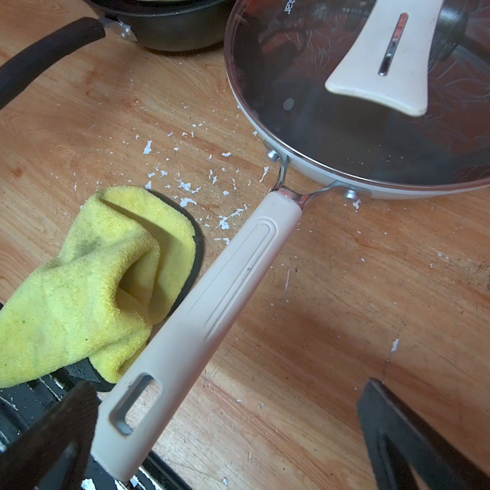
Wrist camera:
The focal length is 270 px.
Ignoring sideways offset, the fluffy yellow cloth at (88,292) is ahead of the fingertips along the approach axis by 11 centimetres.
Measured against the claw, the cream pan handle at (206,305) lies left.
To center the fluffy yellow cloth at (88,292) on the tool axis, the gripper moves 11 centimetres left and 4 centimetres down.
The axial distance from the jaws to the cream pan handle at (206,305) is 6 centimetres.
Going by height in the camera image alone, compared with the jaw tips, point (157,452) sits lower.
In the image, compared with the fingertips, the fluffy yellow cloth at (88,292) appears higher.
